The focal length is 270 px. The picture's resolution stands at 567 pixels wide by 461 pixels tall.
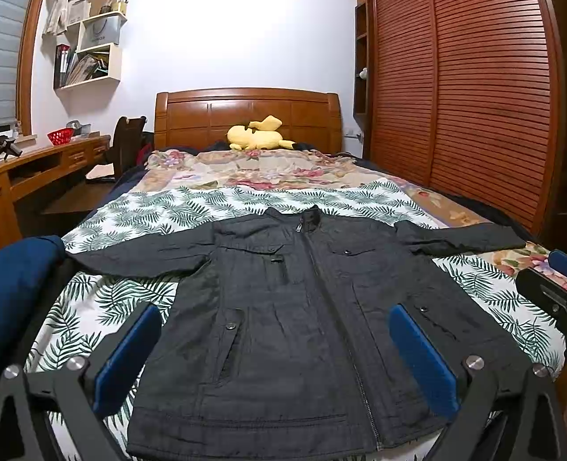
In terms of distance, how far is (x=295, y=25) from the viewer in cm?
175.5

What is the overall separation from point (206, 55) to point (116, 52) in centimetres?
73.4

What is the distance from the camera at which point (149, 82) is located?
1.72 m

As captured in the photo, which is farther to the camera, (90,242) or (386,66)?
(386,66)

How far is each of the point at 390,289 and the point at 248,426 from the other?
1.156ft

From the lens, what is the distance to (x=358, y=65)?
1952mm

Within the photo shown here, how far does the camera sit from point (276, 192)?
42.41 inches

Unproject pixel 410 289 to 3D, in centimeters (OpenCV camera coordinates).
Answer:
(23.6, 11.0, 45.9)

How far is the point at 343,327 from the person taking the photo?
0.37 m

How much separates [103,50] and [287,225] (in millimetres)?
1993

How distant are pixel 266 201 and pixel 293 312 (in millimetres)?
607

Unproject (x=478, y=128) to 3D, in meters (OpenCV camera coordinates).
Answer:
(0.815, -0.415, 0.854)

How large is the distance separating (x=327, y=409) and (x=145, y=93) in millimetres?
2273

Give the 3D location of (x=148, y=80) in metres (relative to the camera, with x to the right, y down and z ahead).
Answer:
(-1.055, -1.177, 1.709)

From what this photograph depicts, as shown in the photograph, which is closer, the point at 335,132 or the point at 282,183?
the point at 282,183

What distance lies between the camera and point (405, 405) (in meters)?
0.23

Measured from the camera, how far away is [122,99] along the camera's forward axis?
67.48 inches

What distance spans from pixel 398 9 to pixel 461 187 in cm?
119.8

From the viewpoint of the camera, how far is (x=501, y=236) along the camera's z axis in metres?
0.61

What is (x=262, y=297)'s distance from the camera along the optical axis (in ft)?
1.46

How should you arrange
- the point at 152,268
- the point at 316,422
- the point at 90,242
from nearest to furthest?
the point at 316,422, the point at 152,268, the point at 90,242

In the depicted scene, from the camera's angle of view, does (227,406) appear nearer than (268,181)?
Yes

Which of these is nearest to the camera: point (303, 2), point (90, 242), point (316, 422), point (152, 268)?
point (316, 422)
